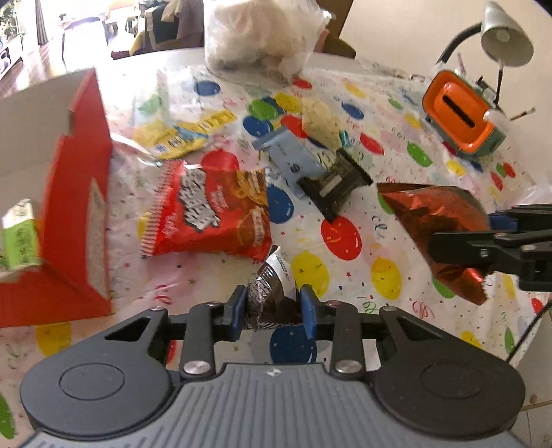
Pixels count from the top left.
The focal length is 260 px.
Q1. Where along the depth axis is point 449,307, counting from the camera?
A. 23.9 centimeters
B. 14.7 centimeters
C. 38.9 centimeters
D. 9.1 centimeters
A1. A

Q2. Measure the red chips bag located at 210,214 to the dark brown-and-white snack packet located at 275,292, straight line.
A. 21.4 centimeters
B. 9.9 centimeters
A2. B

Q3. Let me know whether the dark brown-and-white snack packet located at 275,292 is farther from the camera than 9 centimeters.
A. Yes
B. No
A3. A

Q4. Is the red chips bag located at 210,214 out past 40 centimeters from the camera?
A. Yes
B. No
A4. B

